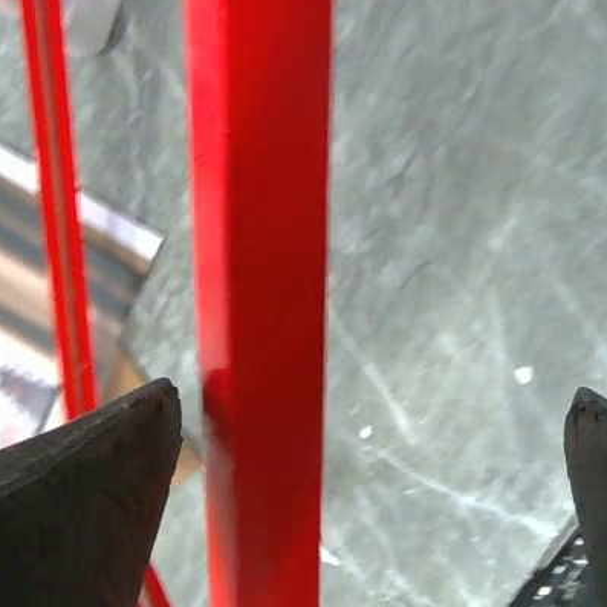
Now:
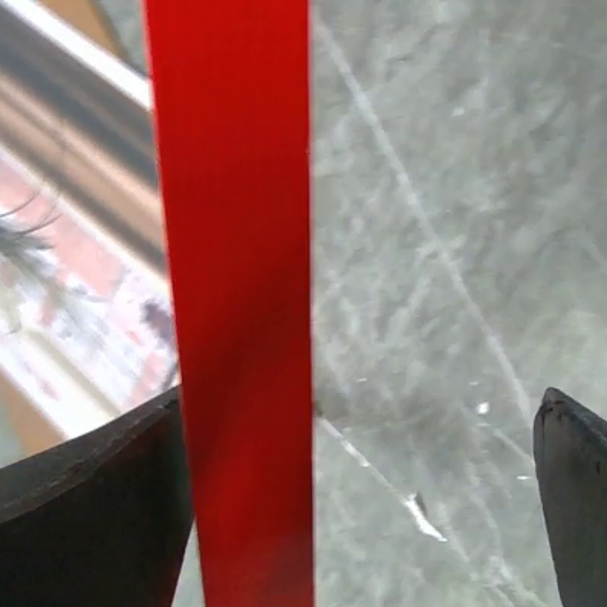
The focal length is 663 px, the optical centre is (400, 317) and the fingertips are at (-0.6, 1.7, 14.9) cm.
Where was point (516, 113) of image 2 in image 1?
[373, 164]
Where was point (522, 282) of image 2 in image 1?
[390, 313]
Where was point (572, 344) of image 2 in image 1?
[441, 364]
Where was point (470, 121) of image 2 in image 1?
[333, 172]
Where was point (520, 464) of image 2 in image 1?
[405, 480]
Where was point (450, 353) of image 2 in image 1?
[330, 386]
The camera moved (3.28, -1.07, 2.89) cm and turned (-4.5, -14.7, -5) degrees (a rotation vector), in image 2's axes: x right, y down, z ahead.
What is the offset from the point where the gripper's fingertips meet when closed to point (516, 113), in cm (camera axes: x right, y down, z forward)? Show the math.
Same point in image 1: (373, 164)
Lens distortion: small
Corrected for the turn = (373, 164) rotated by (4.5, 14.7, 5) degrees = (563, 109)
Parallax in x = 563 - 516 = 47 px
Pixels from centre = 563 - 400 = 163 px
Depth = (focal length × move right - pixels from centre × move ahead) / parallax = (663 × 3.28 - 163 × 2.89) / 47 = (2174.64 - 471.07) / 47 = 1703.57 / 47 = 36.2 cm
Right of the camera = (x - centre x) × depth / focal length = (516 - 400) × 36.2 / 663 = 6.3 cm
Down from the camera = (y - centre y) × depth / focal length = (113 - 317) × 36.2 / 663 = -11.1 cm
From the fingertips = (right, down, depth) - fingertips = (6.3, -11.1, 36.2) - (-0.6, 1.7, 14.9) = (6.9, -12.8, 21.3) cm
Between the fingers? no
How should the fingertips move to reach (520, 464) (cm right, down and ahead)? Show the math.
Same point in image 1: (405, 480)
Lens distortion: small
Corrected for the turn = (405, 480) rotated by (4.5, 14.7, 5) degrees = (565, 437)
Parallax in x = 565 - 520 = 45 px
Pixels from centre = 565 - 400 = 165 px
Depth = (focal length × move right - pixels from centre × move ahead) / parallax = (663 × 3.28 - 165 × 2.89) / 45 = (2174.64 - 476.85) / 45 = 1697.79 / 45 = 37.7 cm
Right of the camera = (x - centre x) × depth / focal length = (520 - 400) × 37.7 / 663 = 6.8 cm
Down from the camera = (y - centre y) × depth / focal length = (464 - 317) × 37.7 / 663 = 8.4 cm
From the fingertips = (right, down, depth) - fingertips = (6.8, 8.4, 37.7) - (-0.6, 1.7, 14.9) = (7.4, 6.7, 22.8) cm
Between the fingers? no
